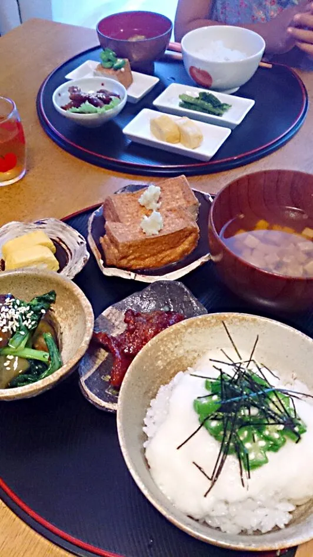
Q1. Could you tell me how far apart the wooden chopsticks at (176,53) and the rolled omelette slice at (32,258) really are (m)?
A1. About 0.506 meters

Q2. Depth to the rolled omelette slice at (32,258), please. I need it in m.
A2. About 0.711 meters

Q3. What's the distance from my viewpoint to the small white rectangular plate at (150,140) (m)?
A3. About 0.871 meters

